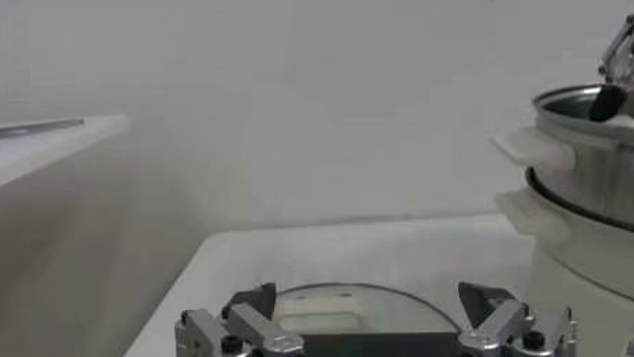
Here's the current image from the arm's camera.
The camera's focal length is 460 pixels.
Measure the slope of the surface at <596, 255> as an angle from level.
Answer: ~83°.
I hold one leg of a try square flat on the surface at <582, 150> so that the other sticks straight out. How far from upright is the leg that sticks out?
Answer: ~89°.
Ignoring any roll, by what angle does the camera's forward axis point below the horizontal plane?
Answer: ~18°.
